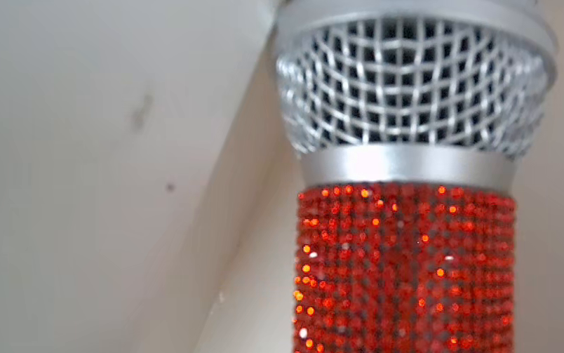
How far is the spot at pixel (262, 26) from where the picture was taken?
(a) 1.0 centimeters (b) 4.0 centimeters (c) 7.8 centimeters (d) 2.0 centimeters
(c)
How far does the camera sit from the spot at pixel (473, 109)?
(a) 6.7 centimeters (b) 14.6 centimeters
(a)
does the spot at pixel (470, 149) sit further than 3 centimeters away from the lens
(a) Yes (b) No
(a)
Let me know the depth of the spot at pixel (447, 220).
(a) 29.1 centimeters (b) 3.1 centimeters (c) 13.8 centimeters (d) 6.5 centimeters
(d)
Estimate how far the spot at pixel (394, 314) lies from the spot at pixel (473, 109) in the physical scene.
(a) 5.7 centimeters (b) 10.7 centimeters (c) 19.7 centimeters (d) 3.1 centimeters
(d)
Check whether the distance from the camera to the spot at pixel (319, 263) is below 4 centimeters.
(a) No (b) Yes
(a)
